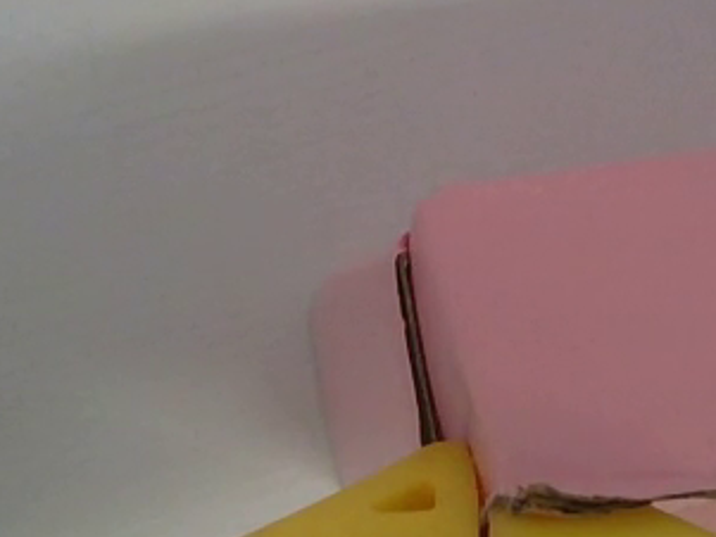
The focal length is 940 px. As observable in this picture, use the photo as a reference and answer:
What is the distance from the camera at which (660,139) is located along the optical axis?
0.208 metres

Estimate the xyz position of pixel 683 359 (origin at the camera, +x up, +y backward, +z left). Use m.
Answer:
(-0.009, -0.091, -0.032)

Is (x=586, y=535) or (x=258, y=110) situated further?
(x=258, y=110)

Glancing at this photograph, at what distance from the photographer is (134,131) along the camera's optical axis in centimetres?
19.2

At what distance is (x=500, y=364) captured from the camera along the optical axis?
0.090 meters

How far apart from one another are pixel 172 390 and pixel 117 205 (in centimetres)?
3.8

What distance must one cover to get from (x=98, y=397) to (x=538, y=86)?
0.111 meters

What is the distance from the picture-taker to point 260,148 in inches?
7.69

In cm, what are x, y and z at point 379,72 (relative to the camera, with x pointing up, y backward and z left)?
(4.3, -20.0, -0.5)

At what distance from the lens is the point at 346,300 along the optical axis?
0.637 ft

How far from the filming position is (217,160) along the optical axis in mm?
194

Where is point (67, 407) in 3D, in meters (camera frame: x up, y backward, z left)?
(-0.025, -0.186, 0.053)

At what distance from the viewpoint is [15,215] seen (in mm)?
188

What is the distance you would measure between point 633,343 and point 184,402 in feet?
0.379

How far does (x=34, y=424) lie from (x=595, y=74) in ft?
0.448

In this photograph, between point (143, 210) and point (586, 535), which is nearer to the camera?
point (586, 535)

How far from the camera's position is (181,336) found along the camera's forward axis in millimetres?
190

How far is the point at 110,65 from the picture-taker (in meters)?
0.192

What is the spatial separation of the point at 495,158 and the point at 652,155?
3.8cm

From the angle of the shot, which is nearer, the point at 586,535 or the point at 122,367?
the point at 586,535
